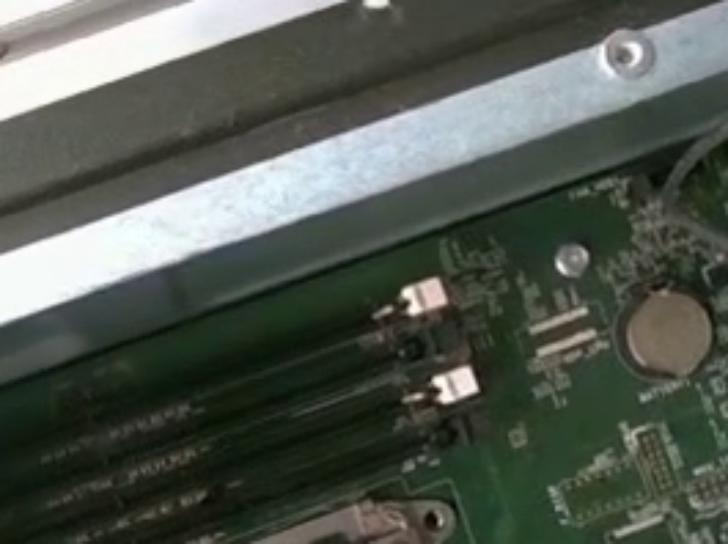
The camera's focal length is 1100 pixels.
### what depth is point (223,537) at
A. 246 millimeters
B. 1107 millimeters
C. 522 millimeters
A

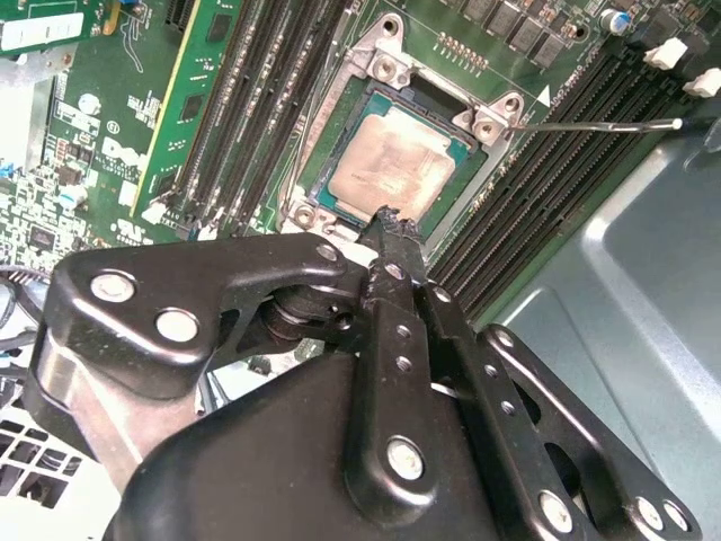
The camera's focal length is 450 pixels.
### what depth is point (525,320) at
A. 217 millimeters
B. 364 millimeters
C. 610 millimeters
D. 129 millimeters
A

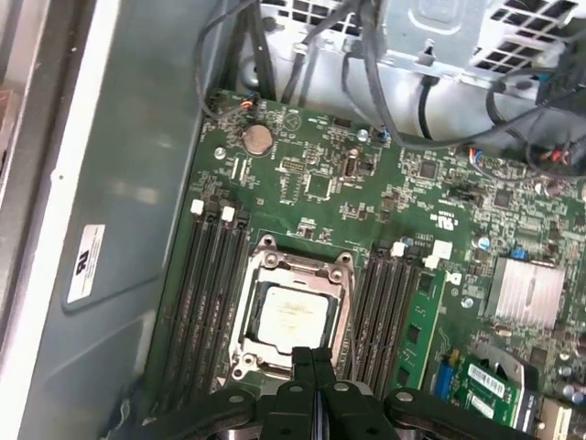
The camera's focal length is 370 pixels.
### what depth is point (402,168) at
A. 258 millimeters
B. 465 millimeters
A

